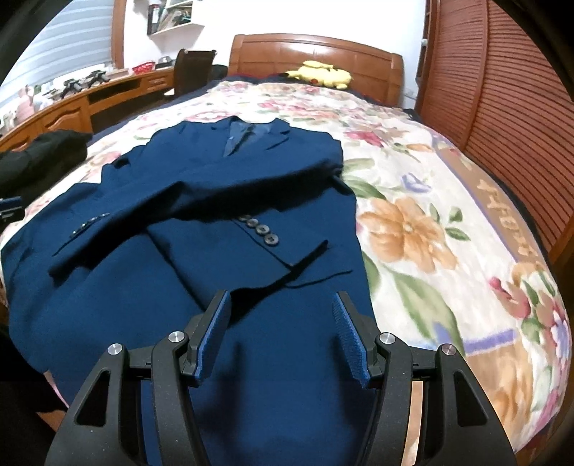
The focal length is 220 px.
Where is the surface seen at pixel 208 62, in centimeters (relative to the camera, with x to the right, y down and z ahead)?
(-53.3, -129.5, 118.7)

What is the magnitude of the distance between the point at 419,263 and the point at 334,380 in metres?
0.18

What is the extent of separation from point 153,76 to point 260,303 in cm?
195.7

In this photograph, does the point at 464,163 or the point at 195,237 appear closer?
the point at 195,237

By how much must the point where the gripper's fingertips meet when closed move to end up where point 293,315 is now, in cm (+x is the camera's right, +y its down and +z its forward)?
(0.9, 2.3, 3.2)

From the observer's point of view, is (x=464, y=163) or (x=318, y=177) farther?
(x=464, y=163)

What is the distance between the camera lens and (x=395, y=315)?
0.17m

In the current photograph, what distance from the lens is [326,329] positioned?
0.15 m

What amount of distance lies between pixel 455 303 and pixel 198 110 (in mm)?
962

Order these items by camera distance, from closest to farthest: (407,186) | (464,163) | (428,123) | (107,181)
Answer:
(107,181), (407,186), (464,163), (428,123)

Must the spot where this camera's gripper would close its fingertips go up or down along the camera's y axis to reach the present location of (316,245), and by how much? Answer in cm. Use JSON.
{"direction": "up", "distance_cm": 2.9}

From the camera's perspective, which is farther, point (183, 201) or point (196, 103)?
point (196, 103)

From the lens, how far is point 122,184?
276 mm

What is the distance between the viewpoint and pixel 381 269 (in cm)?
21.6

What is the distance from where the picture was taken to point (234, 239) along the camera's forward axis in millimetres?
207

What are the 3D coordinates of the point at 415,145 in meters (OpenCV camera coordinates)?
(0.418, -0.285, 0.548)

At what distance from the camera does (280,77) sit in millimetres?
1318

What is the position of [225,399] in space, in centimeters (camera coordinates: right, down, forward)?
(-3.5, 10.1, 10.7)

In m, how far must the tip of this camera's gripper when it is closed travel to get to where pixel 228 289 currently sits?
0.04

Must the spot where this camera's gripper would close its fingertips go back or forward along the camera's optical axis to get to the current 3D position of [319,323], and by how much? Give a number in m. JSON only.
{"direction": "forward", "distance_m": 0.026}

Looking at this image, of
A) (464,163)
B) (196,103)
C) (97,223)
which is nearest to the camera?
(97,223)

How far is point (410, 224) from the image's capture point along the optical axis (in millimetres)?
279

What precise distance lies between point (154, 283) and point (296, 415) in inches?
5.66

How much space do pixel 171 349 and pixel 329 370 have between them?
0.350 feet

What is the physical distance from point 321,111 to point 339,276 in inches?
35.67

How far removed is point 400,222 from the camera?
27.9 cm

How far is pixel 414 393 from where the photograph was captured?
111 mm
